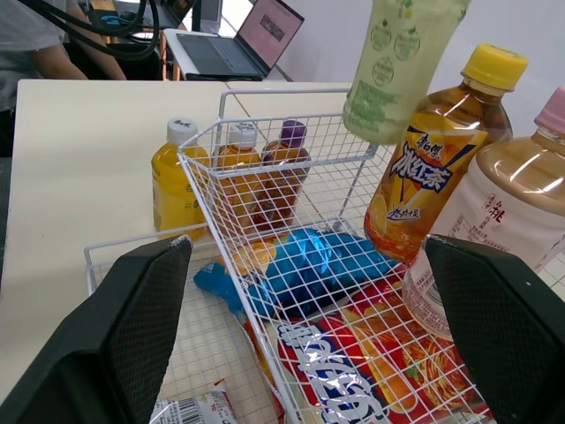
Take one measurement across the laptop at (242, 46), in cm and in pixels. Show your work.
Physical size ≈ 36.1 cm
Opposite edges: (196, 67), (303, 21)
Apparent size = √((303 - 196)² + (67 - 21)²) = 116 px
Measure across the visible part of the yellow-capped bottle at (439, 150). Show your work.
Physical size ≈ 14.9 cm
Opposite edges: (369, 238), (518, 54)
Apparent size = √((518 - 369)² + (238 - 54)²) = 237 px
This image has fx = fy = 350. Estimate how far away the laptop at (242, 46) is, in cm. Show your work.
Depth = focal length × physical size / apparent size = 350 × 36.1 / 116 = 108.9 cm
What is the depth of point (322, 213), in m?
0.505
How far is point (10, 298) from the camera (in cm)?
32.6
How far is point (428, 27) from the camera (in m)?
0.214
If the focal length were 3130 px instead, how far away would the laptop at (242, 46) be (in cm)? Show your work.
Depth = focal length × physical size / apparent size = 3130 × 36.1 / 116 = 974.1 cm
